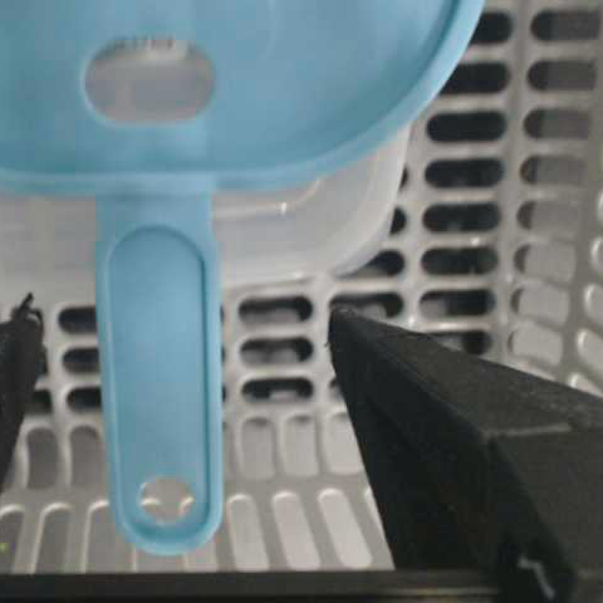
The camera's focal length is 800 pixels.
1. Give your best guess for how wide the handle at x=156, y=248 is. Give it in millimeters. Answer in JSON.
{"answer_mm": 25}
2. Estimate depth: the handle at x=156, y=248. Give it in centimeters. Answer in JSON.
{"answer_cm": 16.1}
